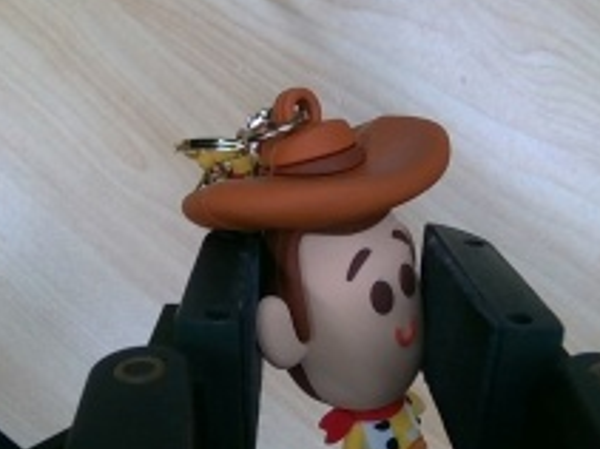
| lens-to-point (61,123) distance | 27.7 cm |
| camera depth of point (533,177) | 28.5 cm |
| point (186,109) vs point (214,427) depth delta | 20.2 cm |
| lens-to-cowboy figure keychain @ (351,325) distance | 9.1 cm |
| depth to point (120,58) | 27.8 cm |
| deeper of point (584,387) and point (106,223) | point (106,223) |
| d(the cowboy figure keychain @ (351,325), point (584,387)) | 3.3 cm |
